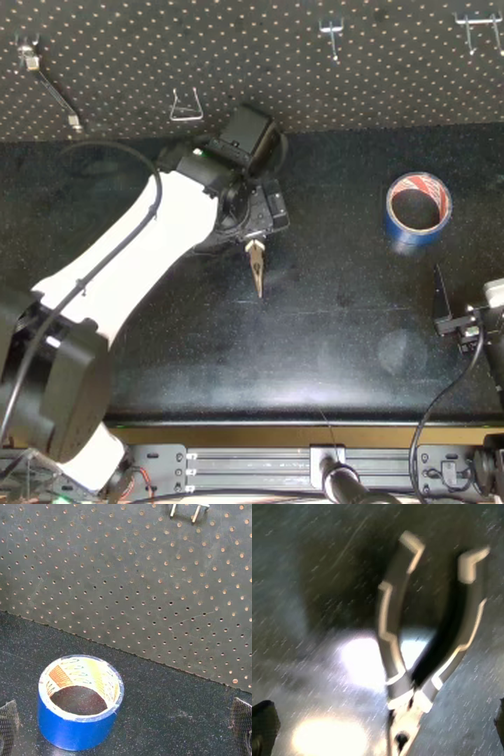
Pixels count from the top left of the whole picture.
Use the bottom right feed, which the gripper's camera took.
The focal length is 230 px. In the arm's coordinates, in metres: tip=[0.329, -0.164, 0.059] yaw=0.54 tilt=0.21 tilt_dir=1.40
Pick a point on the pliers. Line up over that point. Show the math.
Pliers: at (405, 690)
Going straight down, the gripper lands at: (376, 665)
Offset right in the image ≈ 0.016 m
Offset up in the image ≈ -0.012 m
Image right, in the arm's axes = (cos(yaw), sin(yaw)) = (cos(0.54), sin(0.54)) = (0.858, 0.514)
Image up, in the arm's axes = (-sin(yaw), cos(yaw)) = (-0.514, 0.858)
Move = offset right · image right + offset up · image up = 0.016 · (0.858, 0.514) + (-0.012) · (-0.514, 0.858) = (0.020, -0.002) m
Target = tip + move = (0.329, -0.164) + (0.020, -0.002) = (0.349, -0.166) m
Length of the move = √(0.020² + (-0.002)²) = 0.02010 m
Lined up before moving (within 0.02 m)? 0.02010 ≥ 0.02, so no
